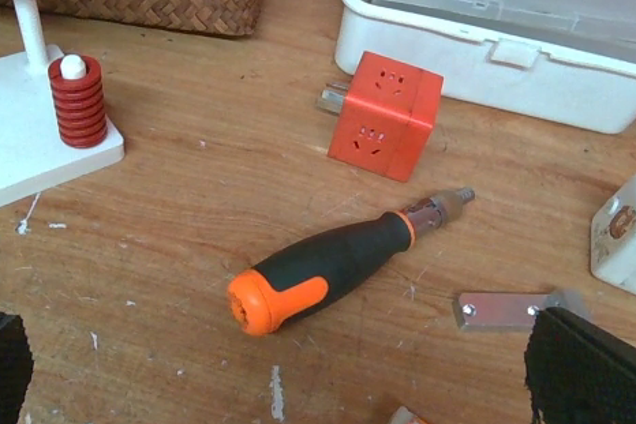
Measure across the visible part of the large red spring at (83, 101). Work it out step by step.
True size ≈ 2.7 cm
Endpoints: (55, 105), (102, 99)
Size in the image = √((102 − 55)² + (105 − 99)²) = 47 px
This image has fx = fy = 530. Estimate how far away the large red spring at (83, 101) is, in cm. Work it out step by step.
Distance = focal length × true size ÷ size in the image = 530 × 2.7 ÷ 47 = 30.4 cm
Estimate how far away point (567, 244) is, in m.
0.357
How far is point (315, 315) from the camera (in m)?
0.297
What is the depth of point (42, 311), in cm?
27.7
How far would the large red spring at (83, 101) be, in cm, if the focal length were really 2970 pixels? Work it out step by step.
Distance = focal length × true size ÷ size in the image = 2970 × 2.7 ÷ 47 = 170.6 cm
